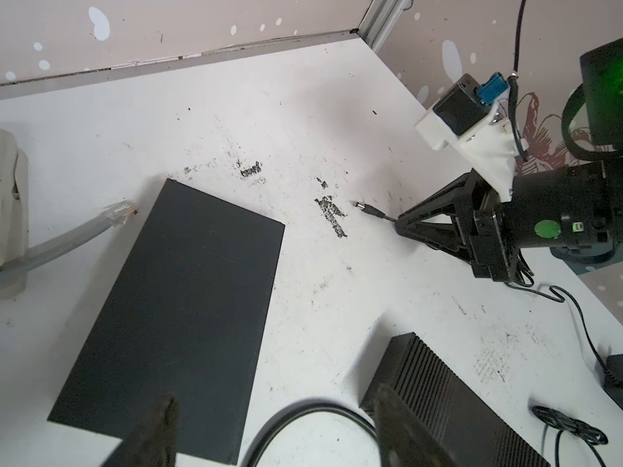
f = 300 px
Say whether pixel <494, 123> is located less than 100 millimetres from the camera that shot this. No.
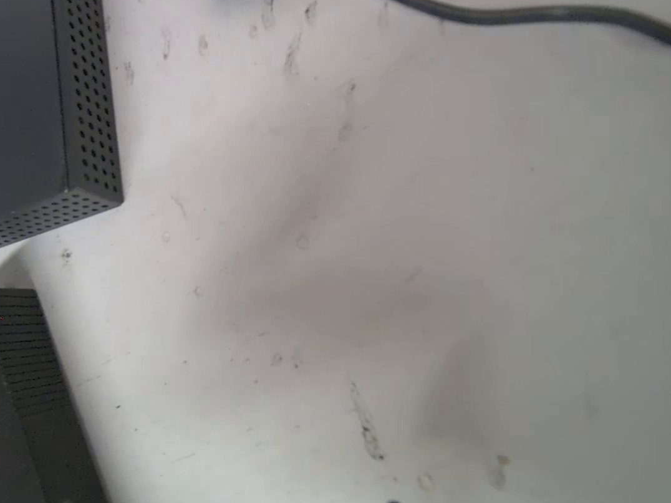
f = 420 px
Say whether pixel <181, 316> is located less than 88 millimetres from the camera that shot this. No.
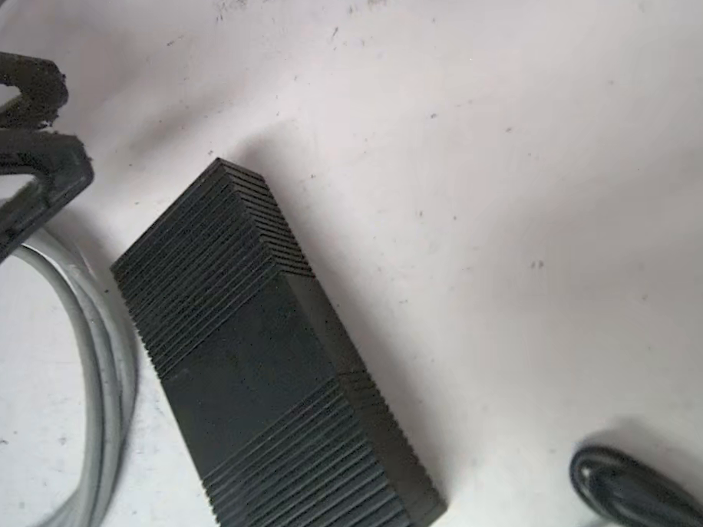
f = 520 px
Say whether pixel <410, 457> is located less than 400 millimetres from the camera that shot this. Yes.
